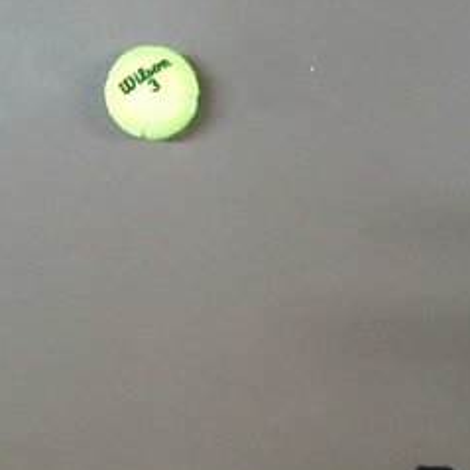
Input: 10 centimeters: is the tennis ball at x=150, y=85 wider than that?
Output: Nope
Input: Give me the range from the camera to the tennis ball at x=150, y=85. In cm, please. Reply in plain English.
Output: The depth at the tennis ball at x=150, y=85 is 53.9 centimeters.
